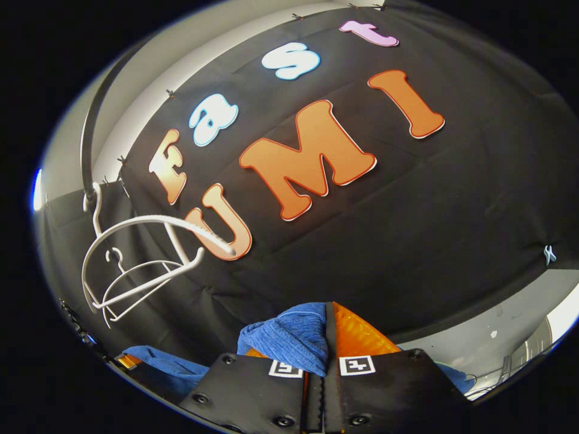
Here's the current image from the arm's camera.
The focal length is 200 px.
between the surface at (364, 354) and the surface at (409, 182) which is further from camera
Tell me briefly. The surface at (409, 182) is the farther one.
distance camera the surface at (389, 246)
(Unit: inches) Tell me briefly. It's roughly 23.1 in from the lens.
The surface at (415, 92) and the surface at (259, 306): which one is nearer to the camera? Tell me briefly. The surface at (415, 92) sits closer.
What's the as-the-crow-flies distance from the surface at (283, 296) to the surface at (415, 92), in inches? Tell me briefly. I get 40.7 in.
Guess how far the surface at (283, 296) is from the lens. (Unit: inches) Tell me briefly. It's 29.4 in away.
